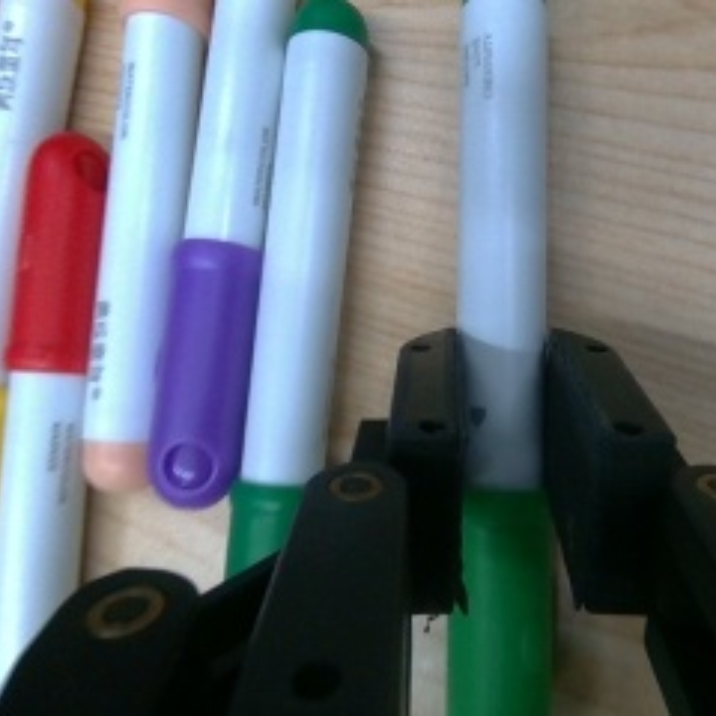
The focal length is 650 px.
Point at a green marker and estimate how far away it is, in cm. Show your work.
Position in the image: (326, 52)
Edges: (260, 284), (340, 294)
Size in pixels = √((340 - 260)² + (294 - 284)²) = 81 px
Actual size ≈ 1.4 cm
Depth = focal length · actual size / size in pixels = 650 · 1.4 / 81 = 11.2 cm
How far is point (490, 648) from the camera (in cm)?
8.8
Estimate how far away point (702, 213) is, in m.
0.115
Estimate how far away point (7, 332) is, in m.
0.125
